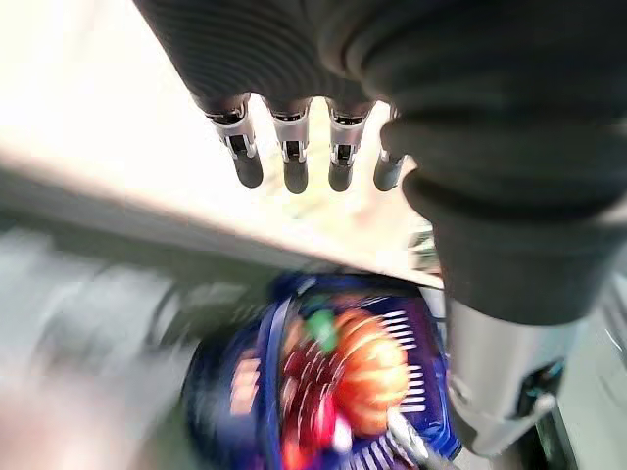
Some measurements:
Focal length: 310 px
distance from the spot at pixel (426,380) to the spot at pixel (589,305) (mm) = 620
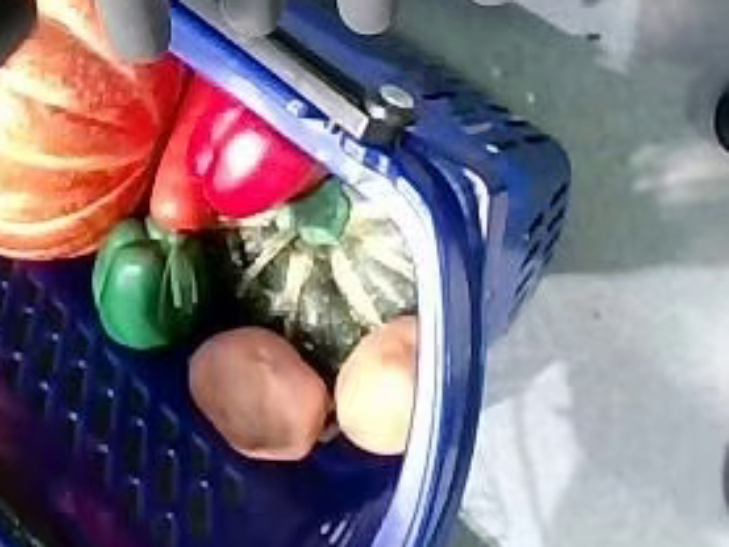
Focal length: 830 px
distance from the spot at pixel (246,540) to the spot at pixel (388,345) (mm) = 131
